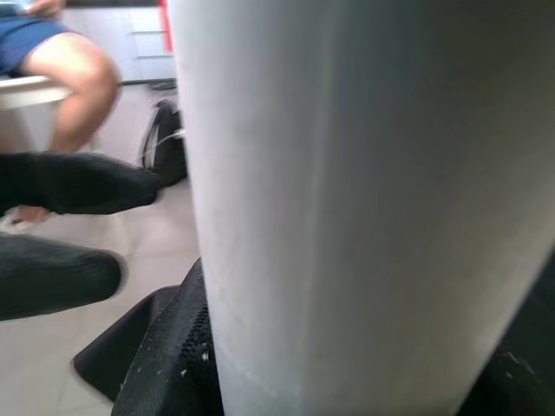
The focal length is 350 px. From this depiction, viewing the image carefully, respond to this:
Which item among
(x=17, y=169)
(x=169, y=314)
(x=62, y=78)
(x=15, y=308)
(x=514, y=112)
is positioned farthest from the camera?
(x=62, y=78)

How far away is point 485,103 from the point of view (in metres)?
0.043

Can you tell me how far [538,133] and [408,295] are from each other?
0.028m

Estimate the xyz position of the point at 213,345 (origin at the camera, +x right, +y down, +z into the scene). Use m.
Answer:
(-0.012, 0.026, 0.065)

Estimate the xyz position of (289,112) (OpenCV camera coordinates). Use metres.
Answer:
(0.001, -0.012, 0.045)

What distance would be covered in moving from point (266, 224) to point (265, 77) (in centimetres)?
2.0

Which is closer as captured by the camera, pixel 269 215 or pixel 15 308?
pixel 269 215

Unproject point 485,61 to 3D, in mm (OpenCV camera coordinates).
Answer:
(25, -17, 42)

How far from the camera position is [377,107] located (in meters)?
0.044

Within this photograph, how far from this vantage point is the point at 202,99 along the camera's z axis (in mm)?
50

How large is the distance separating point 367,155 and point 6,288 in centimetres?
10.8

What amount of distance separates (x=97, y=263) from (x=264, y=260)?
0.082m

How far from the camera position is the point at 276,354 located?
2.38 inches

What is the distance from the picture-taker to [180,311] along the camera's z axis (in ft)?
0.221

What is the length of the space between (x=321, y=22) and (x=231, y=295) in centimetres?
4.4

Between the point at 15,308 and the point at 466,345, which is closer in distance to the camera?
the point at 466,345

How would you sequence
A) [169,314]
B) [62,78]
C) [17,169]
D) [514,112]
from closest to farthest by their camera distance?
1. [514,112]
2. [169,314]
3. [17,169]
4. [62,78]

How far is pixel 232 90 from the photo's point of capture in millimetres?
47

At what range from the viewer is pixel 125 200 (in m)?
0.166

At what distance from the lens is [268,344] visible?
0.197ft

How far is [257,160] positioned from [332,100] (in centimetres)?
1.3

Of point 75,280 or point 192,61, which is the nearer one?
point 192,61

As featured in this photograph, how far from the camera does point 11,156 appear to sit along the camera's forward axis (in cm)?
15.9
